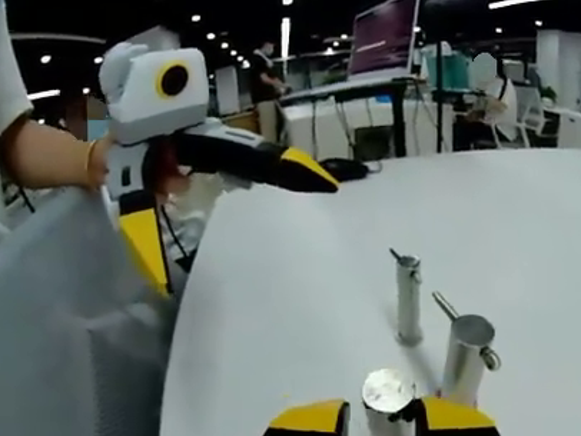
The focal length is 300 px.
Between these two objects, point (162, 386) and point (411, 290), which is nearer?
point (411, 290)

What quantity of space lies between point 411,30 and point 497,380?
2.383ft

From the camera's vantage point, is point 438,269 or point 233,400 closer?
point 233,400

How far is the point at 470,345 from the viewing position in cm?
9.4

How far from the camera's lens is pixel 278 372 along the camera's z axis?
0.597 ft

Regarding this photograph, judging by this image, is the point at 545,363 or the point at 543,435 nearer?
the point at 543,435

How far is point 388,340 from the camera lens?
0.603 ft

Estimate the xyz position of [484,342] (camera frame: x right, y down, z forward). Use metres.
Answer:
(0.073, 0.047, 0.092)

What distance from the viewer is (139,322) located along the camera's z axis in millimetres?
237

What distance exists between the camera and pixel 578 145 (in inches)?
81.95

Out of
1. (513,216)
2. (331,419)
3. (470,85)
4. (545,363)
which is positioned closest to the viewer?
(331,419)

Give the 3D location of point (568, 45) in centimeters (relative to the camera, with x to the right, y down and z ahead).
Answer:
(459.7, -362.2, 312.1)

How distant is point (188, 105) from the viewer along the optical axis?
208 mm

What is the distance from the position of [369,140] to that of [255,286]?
2.380 metres

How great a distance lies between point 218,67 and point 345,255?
238.70 inches

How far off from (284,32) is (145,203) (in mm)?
6026

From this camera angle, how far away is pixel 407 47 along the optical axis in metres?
0.605

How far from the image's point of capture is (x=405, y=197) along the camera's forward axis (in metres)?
0.406

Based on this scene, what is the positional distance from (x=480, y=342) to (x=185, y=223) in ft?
3.300

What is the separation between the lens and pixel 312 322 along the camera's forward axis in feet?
0.718

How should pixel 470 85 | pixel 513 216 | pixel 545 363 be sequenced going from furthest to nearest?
1. pixel 470 85
2. pixel 513 216
3. pixel 545 363

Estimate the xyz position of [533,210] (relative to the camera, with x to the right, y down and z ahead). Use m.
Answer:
(0.313, -0.022, 0.307)

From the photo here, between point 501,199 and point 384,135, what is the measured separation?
7.284ft
